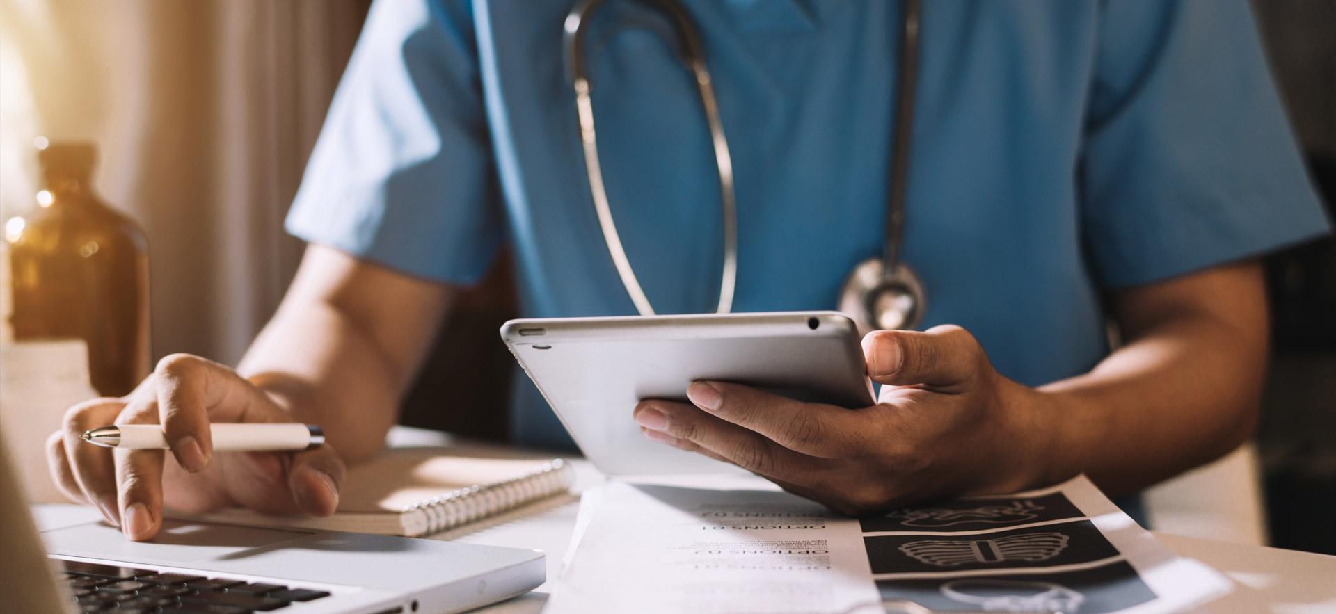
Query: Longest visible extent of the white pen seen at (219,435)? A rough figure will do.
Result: 5 inches
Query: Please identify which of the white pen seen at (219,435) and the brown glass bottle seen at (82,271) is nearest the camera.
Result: The white pen
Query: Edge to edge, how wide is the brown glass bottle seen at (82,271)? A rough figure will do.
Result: 4 inches
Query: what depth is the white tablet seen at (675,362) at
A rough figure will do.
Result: 26 inches
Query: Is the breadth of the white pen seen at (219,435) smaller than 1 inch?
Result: Yes
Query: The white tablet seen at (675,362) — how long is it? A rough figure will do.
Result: 6 inches
